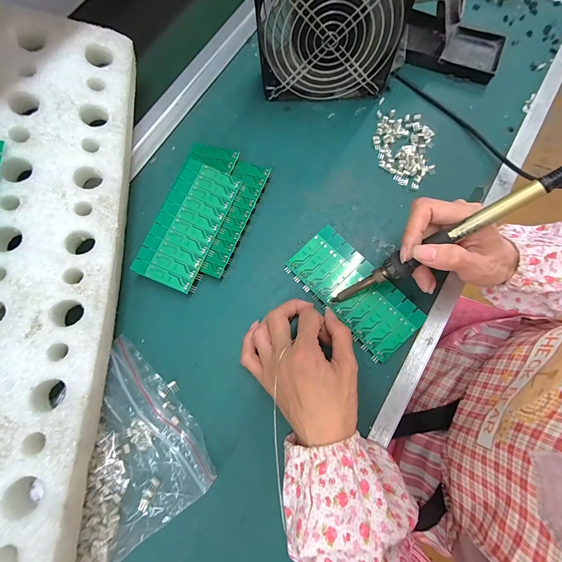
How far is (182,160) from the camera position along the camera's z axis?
0.349 m

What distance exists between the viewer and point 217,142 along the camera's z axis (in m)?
0.351

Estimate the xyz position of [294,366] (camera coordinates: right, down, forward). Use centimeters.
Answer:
(1.1, 6.9, 23.3)

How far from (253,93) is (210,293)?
0.271 m

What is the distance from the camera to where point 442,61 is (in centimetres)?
36.1

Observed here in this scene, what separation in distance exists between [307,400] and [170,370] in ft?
0.482

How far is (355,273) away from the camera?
0.299 metres

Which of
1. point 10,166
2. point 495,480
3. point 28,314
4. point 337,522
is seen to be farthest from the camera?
point 10,166

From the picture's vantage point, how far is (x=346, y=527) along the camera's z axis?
0.192 metres

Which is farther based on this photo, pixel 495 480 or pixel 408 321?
pixel 408 321

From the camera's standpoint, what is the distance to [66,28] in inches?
12.06

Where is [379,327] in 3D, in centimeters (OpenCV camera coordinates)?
(9.8, 4.7, 28.8)

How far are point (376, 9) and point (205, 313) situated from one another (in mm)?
339

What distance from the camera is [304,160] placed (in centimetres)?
34.9

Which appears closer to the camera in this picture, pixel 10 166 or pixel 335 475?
pixel 335 475

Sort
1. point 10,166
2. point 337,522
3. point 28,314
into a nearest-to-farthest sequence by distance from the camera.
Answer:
point 337,522
point 28,314
point 10,166

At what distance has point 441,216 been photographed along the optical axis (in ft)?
0.750

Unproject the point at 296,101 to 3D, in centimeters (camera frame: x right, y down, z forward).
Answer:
(1.9, -22.9, 36.7)

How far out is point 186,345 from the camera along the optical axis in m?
0.299

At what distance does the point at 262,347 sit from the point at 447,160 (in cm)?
30.8

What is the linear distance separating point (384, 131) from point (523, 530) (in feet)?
1.240

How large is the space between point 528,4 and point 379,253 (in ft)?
1.417
